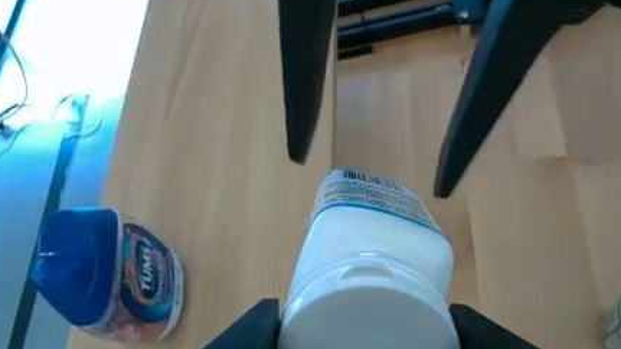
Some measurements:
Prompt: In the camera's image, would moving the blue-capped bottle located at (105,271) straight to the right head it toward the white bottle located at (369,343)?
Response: Yes.

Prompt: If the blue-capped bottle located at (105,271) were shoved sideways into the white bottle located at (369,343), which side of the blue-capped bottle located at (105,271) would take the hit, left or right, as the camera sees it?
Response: Right.

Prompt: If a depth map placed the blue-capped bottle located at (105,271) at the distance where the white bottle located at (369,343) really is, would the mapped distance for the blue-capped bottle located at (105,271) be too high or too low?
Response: Too low.

